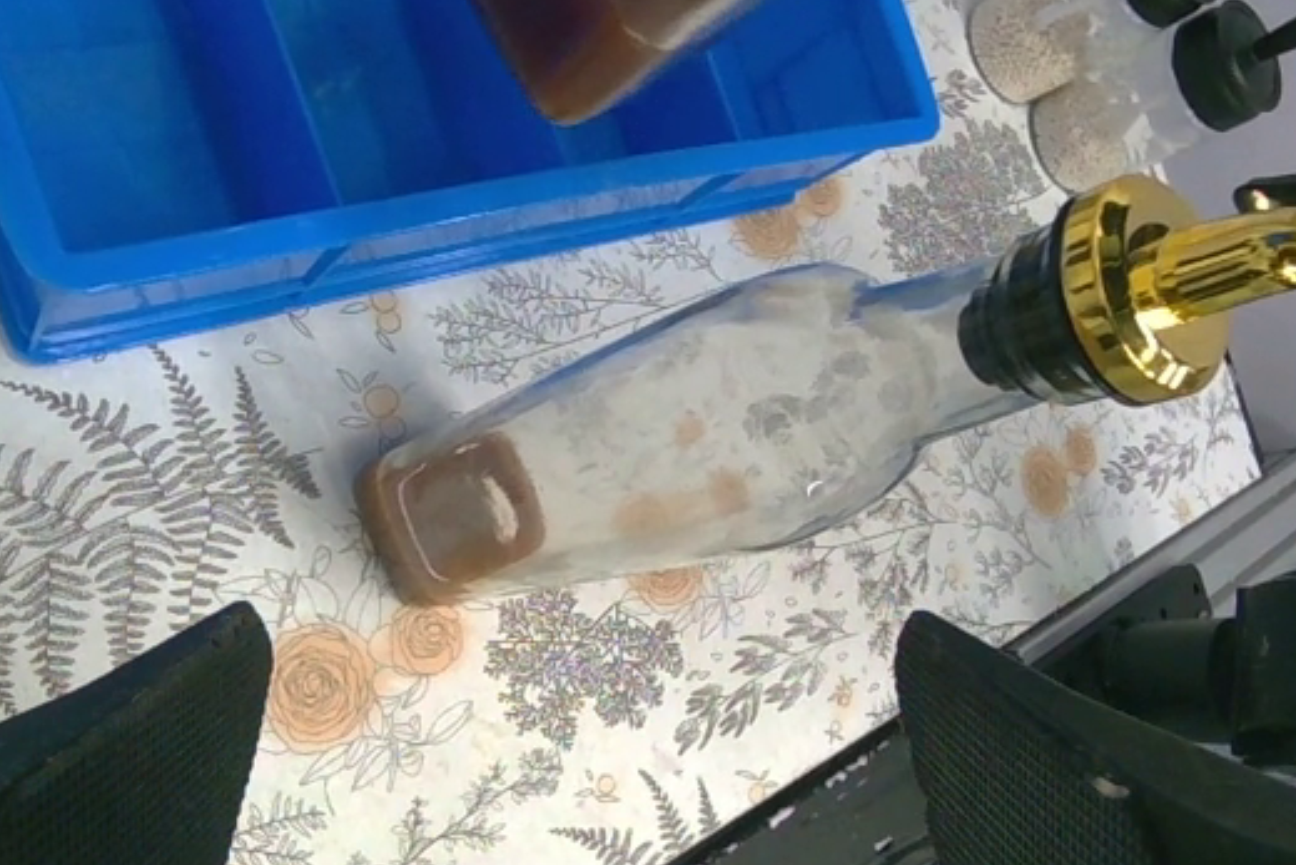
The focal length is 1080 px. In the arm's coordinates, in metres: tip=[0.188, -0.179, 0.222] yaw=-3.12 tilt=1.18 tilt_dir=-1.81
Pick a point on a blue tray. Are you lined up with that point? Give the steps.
Blue tray: at (255, 140)
Going straight down, the gripper lands at: (214, 683)
Error right in the image ≈ -0.008 m, ignoring height (the point only appears right of the landing spot because of the viewpoint)
Error up in the image ≈ 0.165 m
Image right, in the arm's axes = (cos(yaw), sin(yaw)) = (cos(-3.12), sin(-3.12)) = (-1.000, -0.022)
Image up, in the arm's axes = (-sin(yaw), cos(yaw)) = (0.022, -1.000)
Move = error right × image right + error up × image up = -0.008 × (-1.000, -0.022) + 0.165 × (0.022, -1.000) = (0.012, -0.165) m
Goal = tip + move = (0.188, -0.179) + (0.012, -0.165) = (0.200, -0.344) m
Length of the move = √(0.012² + (-0.165)²) = 0.165 m
Lined up (within 0.02 m)? 0.165 ≥ 0.02, so no
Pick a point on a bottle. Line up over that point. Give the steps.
Bottle: at (694, 447)
Going straight down, the gripper lands at: (214, 683)
Error right in the image ≈ 0.053 m
Error up in the image ≈ 0.043 m
Image right, in the arm's axes = (cos(yaw), sin(yaw)) = (cos(-3.12), sin(-3.12)) = (-1.000, -0.022)
Image up, in the arm's axes = (-sin(yaw), cos(yaw)) = (0.022, -1.000)
Move = error right × image right + error up × image up = 0.053 × (-1.000, -0.022) + 0.043 × (0.022, -1.000) = (-0.052, -0.044) m
Goal = tip + move = (0.188, -0.179) + (-0.052, -0.044) = (0.136, -0.223) m
Length of the move = √((-0.052)² + (-0.044)²) = 0.068 m
Already lined up (within 0.02 m)? 0.068 ≥ 0.02, so no
